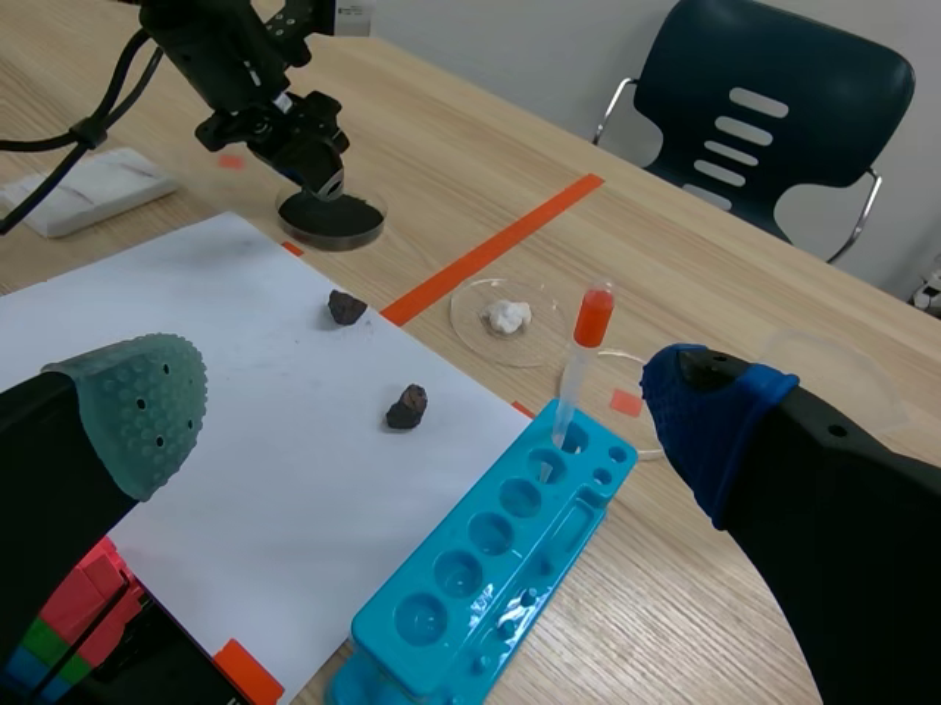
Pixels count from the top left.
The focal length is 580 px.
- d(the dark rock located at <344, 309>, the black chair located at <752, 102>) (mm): 1055
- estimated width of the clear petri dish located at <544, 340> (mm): 89
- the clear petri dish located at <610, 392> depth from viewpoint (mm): 405
